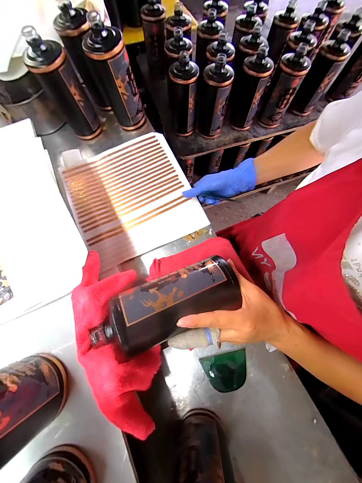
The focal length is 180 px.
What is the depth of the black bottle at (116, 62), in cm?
41.1
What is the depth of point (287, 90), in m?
0.514
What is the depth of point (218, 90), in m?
0.491
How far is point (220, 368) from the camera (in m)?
0.311
